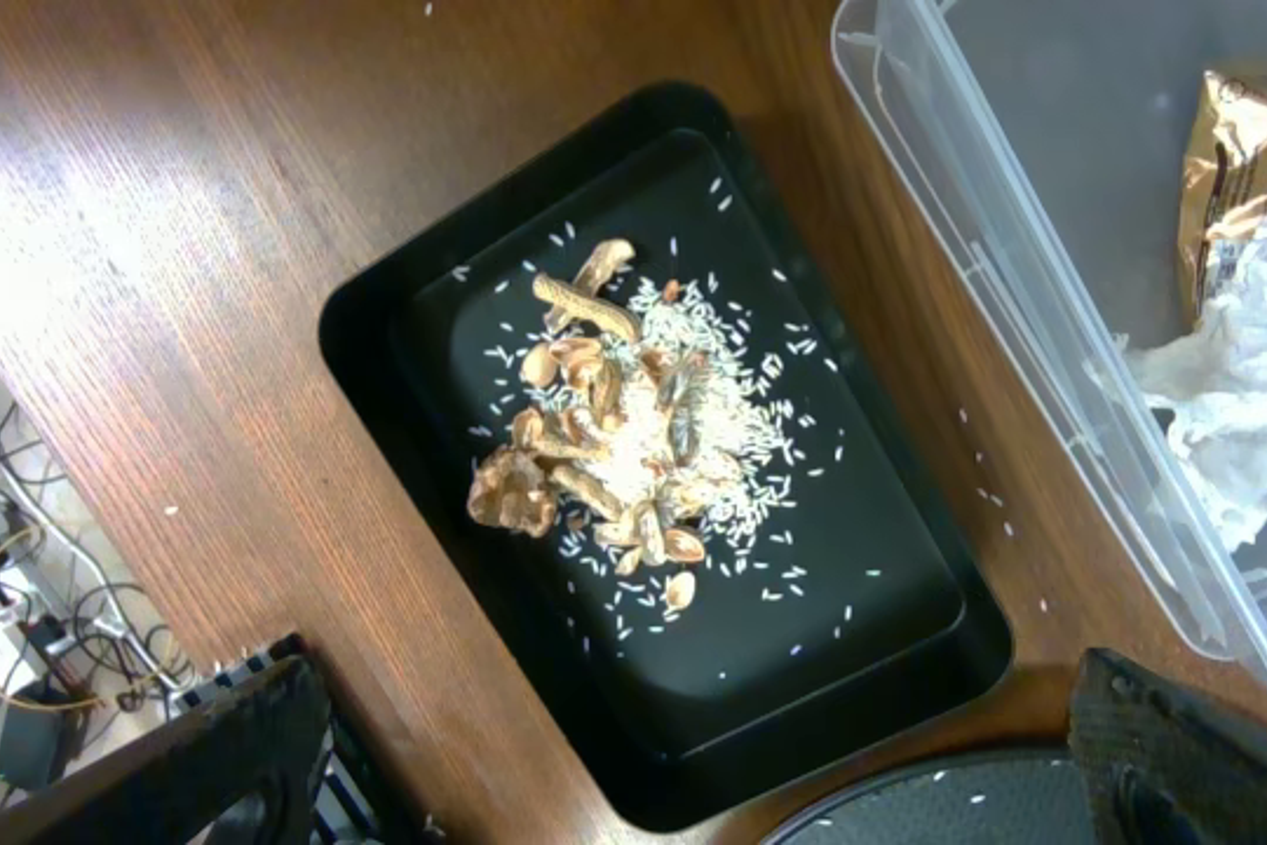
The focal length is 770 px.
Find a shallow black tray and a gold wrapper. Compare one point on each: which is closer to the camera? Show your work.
Shallow black tray: at (707, 707), depth ≈ 36.3 cm
Gold wrapper: at (1249, 167), depth ≈ 27.1 cm
Depths: 27.1 < 36.3
Closer to the camera: gold wrapper
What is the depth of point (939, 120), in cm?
27.7
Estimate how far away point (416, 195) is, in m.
0.331
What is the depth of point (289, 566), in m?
0.371
